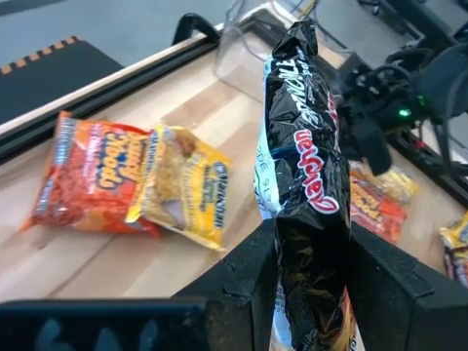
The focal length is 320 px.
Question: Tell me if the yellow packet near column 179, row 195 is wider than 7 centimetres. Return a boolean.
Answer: true

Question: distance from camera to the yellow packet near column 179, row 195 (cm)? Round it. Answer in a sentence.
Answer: The estimated depth of the yellow packet near column 179, row 195 from the camera is 35 centimetres.

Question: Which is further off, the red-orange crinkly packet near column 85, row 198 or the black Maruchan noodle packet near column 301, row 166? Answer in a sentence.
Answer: In terms of distance to the camera, between the red-orange crinkly packet near column 85, row 198 and the black Maruchan noodle packet near column 301, row 166 the larger belongs to the red-orange crinkly packet.

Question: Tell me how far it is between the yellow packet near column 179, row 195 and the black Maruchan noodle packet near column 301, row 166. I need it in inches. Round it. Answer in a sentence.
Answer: The distance from the yellow packet near column 179, row 195 to the black Maruchan noodle packet near column 301, row 166 is 11 inches.

